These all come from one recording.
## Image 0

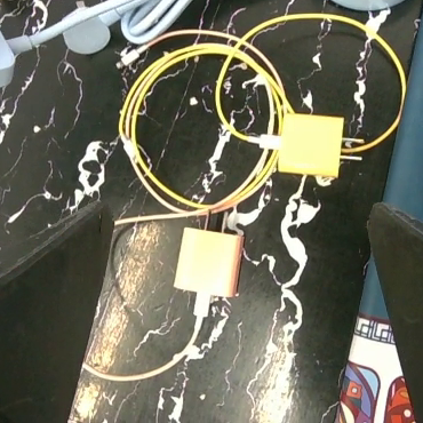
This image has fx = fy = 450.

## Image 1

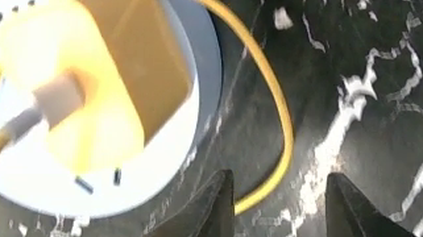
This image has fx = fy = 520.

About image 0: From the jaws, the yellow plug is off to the right as seen in the photo.
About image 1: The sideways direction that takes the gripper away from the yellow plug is right.
